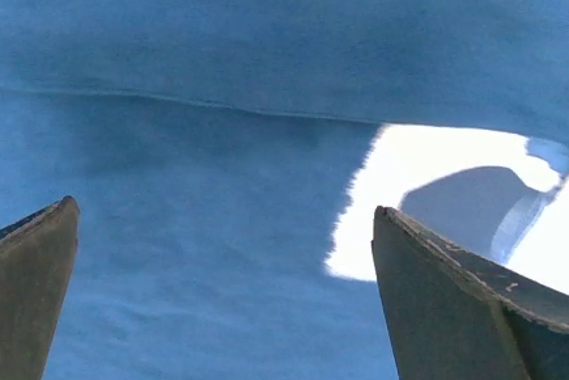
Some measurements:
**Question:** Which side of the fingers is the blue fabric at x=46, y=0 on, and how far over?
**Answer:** 5.3 cm to the left.

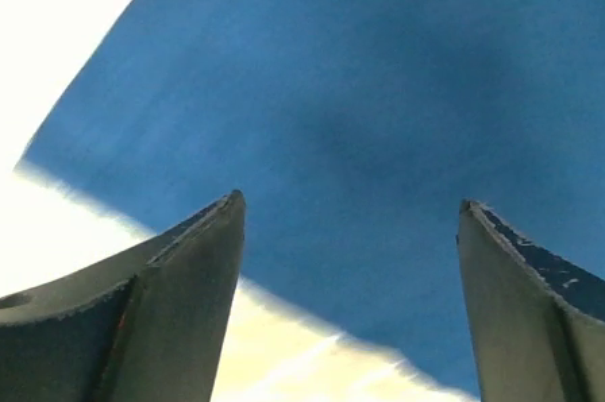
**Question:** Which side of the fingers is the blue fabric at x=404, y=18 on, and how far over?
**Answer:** 1.7 cm to the right.

